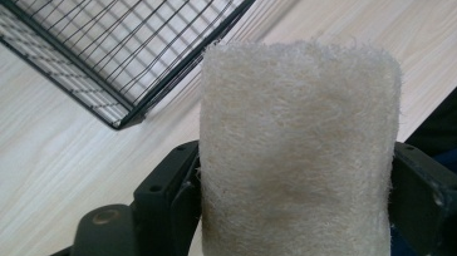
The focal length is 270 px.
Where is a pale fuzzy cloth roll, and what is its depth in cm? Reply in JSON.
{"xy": [300, 103], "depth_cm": 6.7}
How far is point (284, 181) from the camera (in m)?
0.072
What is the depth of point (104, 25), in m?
0.216
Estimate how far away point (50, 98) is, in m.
0.213
